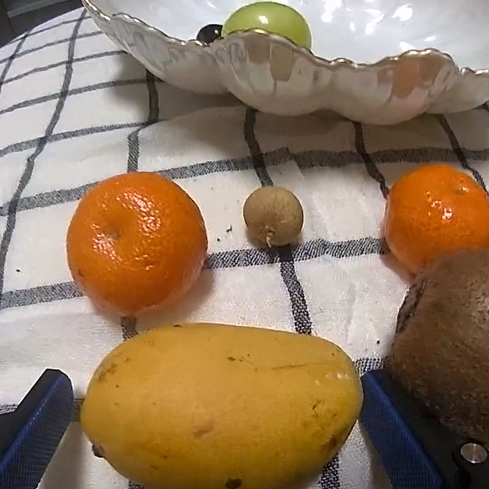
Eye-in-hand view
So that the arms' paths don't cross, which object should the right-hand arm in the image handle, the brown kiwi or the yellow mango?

The brown kiwi

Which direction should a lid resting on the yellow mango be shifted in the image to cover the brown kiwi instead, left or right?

Right

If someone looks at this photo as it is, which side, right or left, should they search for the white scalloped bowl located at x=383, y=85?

Right

